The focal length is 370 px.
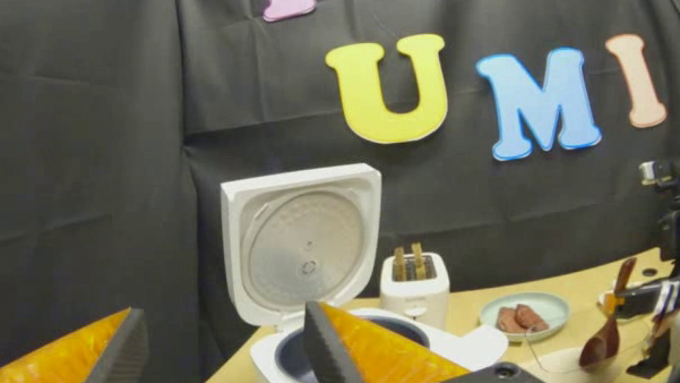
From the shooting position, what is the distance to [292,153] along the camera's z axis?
42.84 inches

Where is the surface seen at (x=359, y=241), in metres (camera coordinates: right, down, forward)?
(0.036, 0.097, 0.617)

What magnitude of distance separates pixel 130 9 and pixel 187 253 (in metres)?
0.98

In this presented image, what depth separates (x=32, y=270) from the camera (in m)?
0.57

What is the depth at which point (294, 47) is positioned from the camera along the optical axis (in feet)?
3.54

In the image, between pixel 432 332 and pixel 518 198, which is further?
pixel 518 198

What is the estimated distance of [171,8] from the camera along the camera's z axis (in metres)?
1.13

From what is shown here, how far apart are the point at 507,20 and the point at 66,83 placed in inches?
50.20

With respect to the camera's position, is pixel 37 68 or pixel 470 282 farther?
pixel 470 282

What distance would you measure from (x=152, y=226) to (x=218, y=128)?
0.43 meters

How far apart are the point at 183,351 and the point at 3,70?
110.2 centimetres

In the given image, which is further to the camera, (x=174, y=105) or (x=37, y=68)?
(x=174, y=105)

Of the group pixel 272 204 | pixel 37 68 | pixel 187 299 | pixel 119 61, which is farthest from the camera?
pixel 187 299

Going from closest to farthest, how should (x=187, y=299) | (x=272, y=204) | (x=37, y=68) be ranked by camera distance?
(x=272, y=204) → (x=37, y=68) → (x=187, y=299)

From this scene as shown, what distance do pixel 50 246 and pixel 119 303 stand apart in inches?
11.23

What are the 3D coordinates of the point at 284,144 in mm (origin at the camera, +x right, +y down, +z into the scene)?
(-169, -163, 1091)

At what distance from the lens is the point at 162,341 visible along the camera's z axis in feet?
3.11

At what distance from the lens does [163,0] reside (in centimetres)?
108.4

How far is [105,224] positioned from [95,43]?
1.987 feet

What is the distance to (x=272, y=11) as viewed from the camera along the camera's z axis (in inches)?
43.26

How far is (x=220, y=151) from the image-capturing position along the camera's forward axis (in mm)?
1131

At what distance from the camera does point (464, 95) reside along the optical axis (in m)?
0.97

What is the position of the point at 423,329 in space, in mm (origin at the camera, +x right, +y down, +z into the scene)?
(149, 245, 533)
